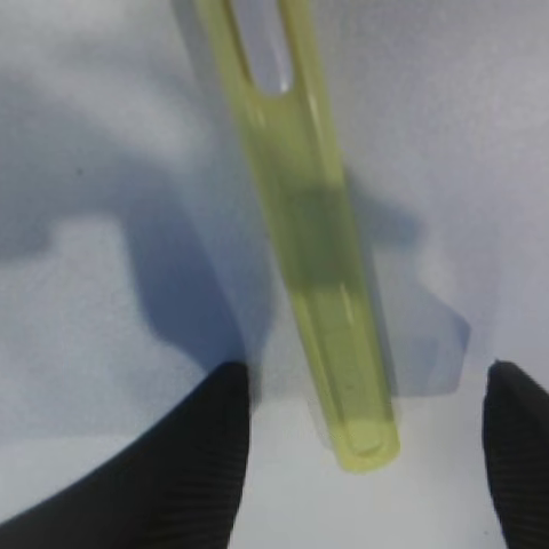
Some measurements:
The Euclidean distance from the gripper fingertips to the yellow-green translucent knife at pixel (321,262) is 1.4 inches.
